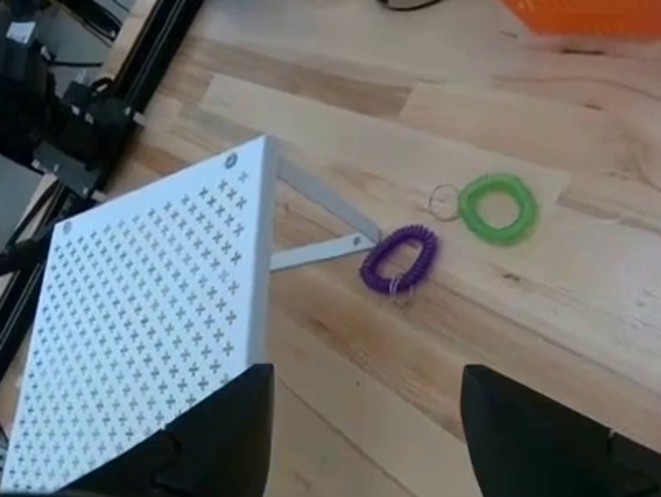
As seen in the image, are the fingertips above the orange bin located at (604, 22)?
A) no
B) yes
A)
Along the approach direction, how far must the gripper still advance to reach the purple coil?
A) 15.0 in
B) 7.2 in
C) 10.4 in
C)
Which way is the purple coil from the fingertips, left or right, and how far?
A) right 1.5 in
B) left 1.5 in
A)
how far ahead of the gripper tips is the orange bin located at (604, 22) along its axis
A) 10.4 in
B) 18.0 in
A)
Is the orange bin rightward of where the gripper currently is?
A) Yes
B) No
A)
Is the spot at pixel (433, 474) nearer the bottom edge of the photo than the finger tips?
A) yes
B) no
A)
